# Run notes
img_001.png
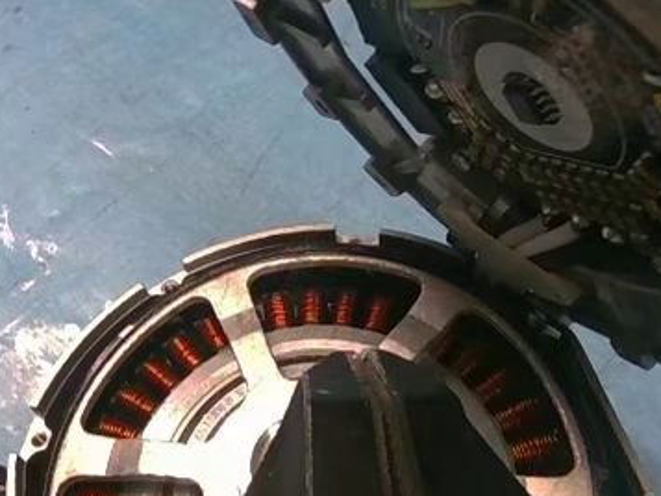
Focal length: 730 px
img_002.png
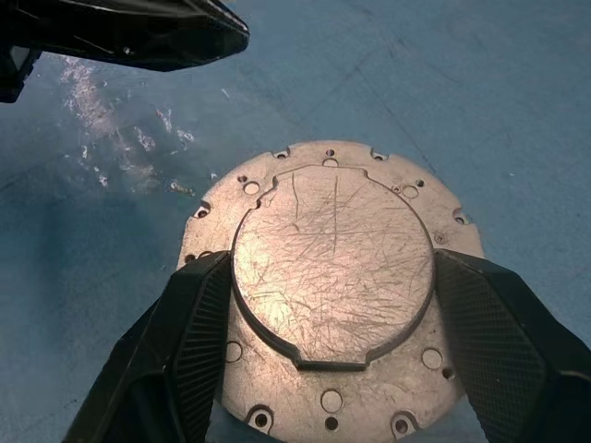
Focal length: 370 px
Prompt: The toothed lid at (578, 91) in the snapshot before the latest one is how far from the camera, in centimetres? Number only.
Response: 7.2

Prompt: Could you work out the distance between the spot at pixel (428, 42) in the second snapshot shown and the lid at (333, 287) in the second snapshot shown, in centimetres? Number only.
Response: 18.5

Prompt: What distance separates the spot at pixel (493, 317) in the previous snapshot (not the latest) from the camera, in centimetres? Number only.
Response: 10.8

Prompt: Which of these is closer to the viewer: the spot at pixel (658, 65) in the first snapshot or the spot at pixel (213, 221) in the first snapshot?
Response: spot at pixel (658, 65) in the first snapshot

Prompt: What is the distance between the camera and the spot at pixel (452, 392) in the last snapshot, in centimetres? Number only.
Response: 8.5

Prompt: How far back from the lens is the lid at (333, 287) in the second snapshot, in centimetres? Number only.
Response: 9.5

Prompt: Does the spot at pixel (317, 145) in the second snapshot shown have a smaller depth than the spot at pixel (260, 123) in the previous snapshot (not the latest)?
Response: Yes

